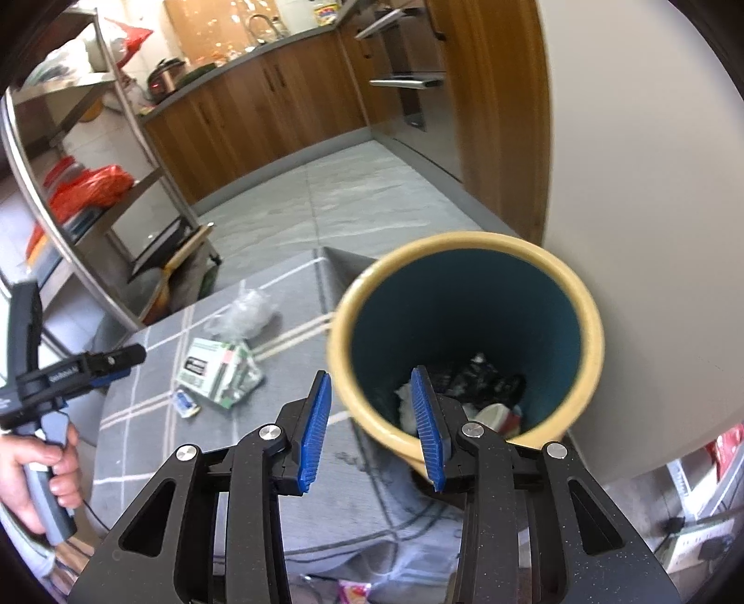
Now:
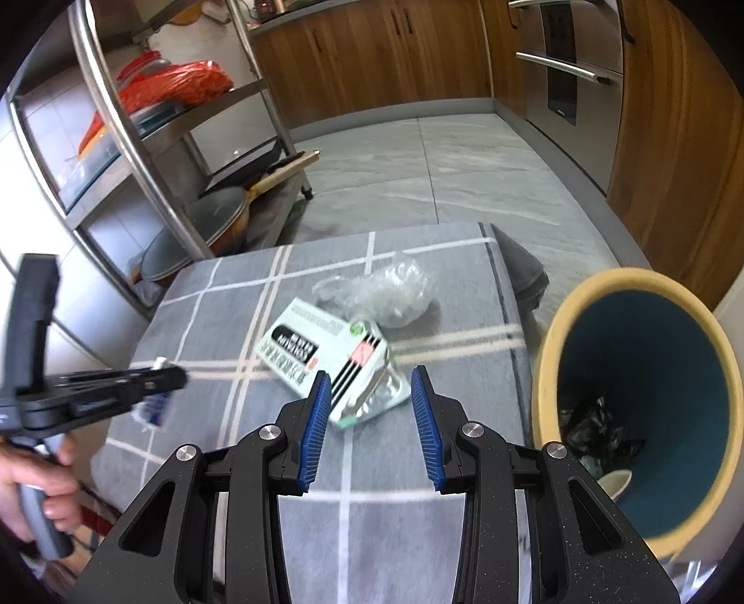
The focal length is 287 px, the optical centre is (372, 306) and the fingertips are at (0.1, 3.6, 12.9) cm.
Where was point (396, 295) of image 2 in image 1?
[246, 316]
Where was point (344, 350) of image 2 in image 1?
[219, 358]
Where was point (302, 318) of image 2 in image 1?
[198, 348]
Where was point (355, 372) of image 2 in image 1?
[225, 369]
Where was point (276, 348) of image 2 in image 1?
[186, 372]
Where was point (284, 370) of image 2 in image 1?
[192, 384]
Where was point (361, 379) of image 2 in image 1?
[228, 372]
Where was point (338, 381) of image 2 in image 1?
[217, 378]
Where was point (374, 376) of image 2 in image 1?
[236, 369]
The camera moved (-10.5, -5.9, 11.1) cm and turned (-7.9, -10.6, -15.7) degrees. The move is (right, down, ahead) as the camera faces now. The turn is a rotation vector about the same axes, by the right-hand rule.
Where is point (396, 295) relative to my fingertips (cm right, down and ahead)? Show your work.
In image 1: (246, 316)
Lens distortion: too large to triangulate
Depth ≈ 23.1 cm
Right of the camera = (x − centre x) × depth ÷ focal length = (396 − 372) × 23.1 ÷ 287 = 1.9 cm
Down from the camera = (y − centre y) × depth ÷ focal length = (295 − 306) × 23.1 ÷ 287 = -0.9 cm
Offset = (right, down, depth) − fingertips = (1.9, -0.9, 23.1) − (0.1, 3.6, 12.9) = (1.8, -4.5, 10.2) cm
Between the fingers? no
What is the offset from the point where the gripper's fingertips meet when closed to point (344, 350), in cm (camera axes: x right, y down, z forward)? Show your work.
In image 1: (219, 358)
Lens distortion: large, but it has little effect on this depth
Without the rotation = (219, 358) rotated by (7.9, 10.6, 15.7) degrees = (280, 283)
Parallax in y = 283 − 350 = -67 px
Pixels from centre = 283 − 306 = -23 px
Depth = (focal length × move down − pixels from centre × move ahead) ÷ parallax = (287 × (-5.9) − (-23) × 11.1) ÷ (-67) = (-1693.3 − (-255.3)) ÷ (-67) = -1438 ÷ (-67) = 21.5 cm
Right of the camera = (x − centre x) × depth ÷ focal length = (344 − 372) × 21.5 ÷ 287 = -2.1 cm
Down from the camera = (y − centre y) × depth ÷ focal length = (350 − 306) × 21.5 ÷ 287 = 3.3 cm
Offset = (right, down, depth) − fingertips = (-2.1, 3.3, 21.5) − (0.1, 3.6, 12.9) = (-2.2, -0.3, 8.6) cm
Between the fingers? no
